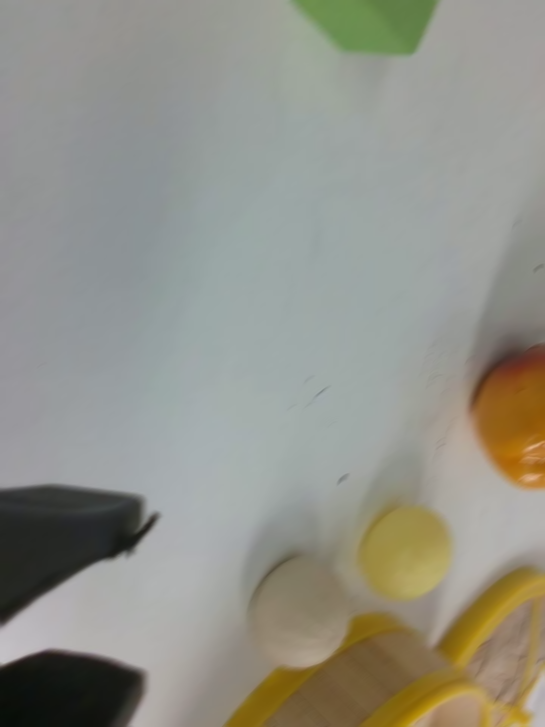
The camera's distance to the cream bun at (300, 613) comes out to 12.7 in.
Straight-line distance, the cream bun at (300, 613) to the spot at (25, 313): 7.7 in.
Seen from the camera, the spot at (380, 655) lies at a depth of 15.6 in.
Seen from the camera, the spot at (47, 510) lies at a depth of 3.7 in.
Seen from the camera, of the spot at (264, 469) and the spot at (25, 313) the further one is the spot at (264, 469).
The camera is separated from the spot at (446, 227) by 13.3 in.
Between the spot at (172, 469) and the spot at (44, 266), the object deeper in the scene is the spot at (172, 469).
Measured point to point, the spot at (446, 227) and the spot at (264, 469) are 5.8 in apart.
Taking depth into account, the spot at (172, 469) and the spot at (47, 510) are 7.1 in apart.
